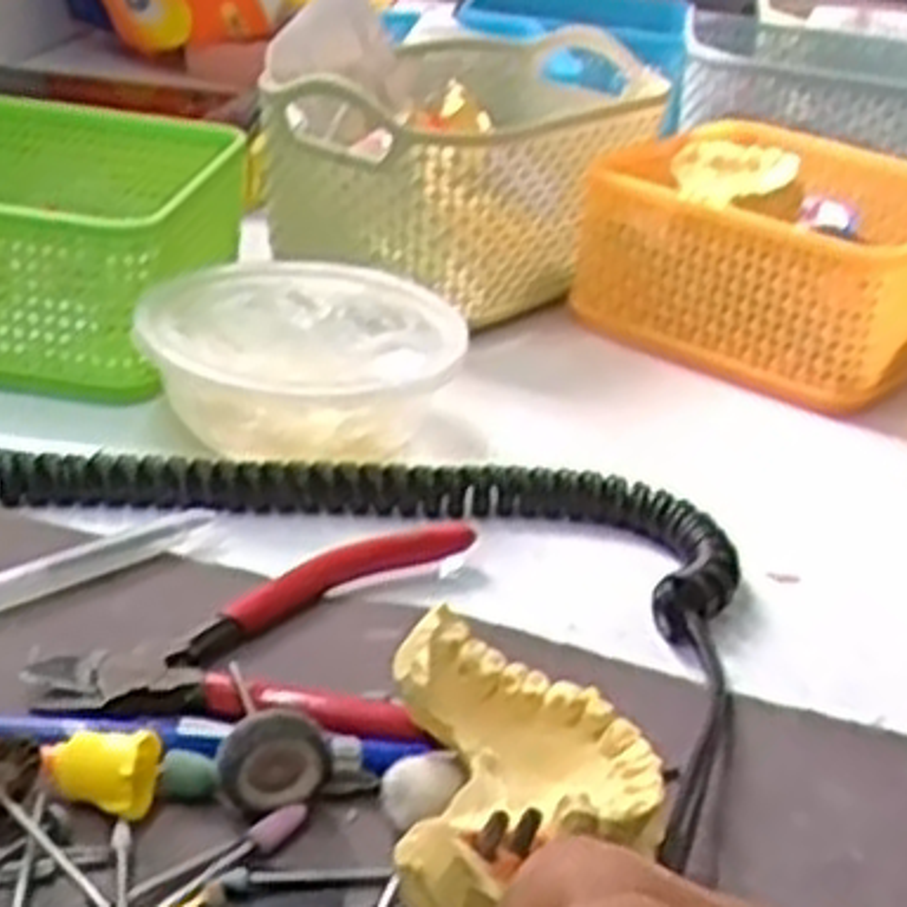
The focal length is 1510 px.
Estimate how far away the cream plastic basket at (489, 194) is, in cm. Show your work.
Endpoints: (260, 113), (665, 113)
True size: about 16.9 cm
Size in pixels = 665 - 260 = 405 px
Depth = focal length * true size / size in pixels = 1510 * 16.9 / 405 = 63.0 cm
